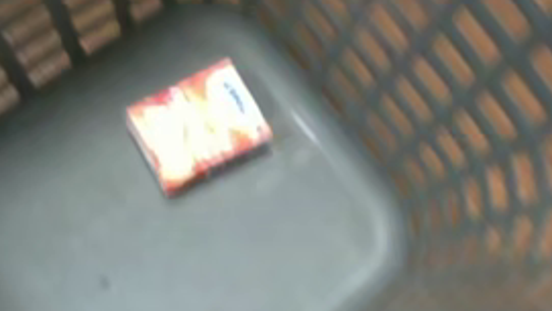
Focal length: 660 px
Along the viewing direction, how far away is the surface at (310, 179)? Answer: 0.441 metres.
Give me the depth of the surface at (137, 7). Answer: 0.428 metres.
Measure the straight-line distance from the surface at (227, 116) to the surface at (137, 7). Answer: 0.085 metres.
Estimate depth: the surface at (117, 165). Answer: 0.428 metres.
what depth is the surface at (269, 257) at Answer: 0.424 metres.
